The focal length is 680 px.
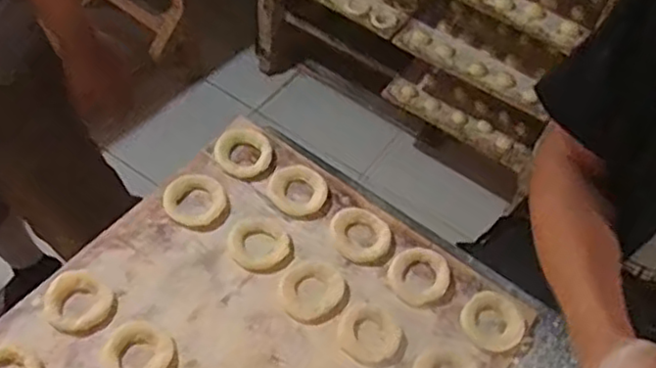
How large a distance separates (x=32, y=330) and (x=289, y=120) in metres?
1.54

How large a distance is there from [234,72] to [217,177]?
144.2 cm

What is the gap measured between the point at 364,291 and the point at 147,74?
1561 mm

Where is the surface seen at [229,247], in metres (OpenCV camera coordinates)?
(-0.109, 0.070, 0.752)

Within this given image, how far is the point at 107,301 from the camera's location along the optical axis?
2.281ft

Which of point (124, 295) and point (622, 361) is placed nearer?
point (622, 361)

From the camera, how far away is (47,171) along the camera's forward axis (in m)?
1.31

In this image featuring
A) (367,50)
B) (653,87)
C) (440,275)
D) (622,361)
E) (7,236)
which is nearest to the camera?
(622,361)

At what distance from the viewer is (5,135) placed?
1.17 meters

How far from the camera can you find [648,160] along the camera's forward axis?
0.58 meters

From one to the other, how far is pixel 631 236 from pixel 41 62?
0.94 meters

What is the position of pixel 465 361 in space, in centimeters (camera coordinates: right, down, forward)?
(14.1, 18.3, 69.7)

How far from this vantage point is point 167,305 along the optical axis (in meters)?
0.70

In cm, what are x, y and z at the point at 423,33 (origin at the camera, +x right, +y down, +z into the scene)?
(24.8, -39.0, 175.9)

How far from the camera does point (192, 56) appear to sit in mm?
2175

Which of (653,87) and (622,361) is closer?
(622,361)

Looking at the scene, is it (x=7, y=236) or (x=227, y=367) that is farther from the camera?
(x=7, y=236)

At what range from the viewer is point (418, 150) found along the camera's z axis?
6.998ft

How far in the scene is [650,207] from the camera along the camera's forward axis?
59.0 centimetres

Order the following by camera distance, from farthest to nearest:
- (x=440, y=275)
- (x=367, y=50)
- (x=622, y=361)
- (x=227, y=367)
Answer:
(x=367, y=50), (x=440, y=275), (x=227, y=367), (x=622, y=361)

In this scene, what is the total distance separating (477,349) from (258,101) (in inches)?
61.28

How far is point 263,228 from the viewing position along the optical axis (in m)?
0.77

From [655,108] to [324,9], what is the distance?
150.6 centimetres
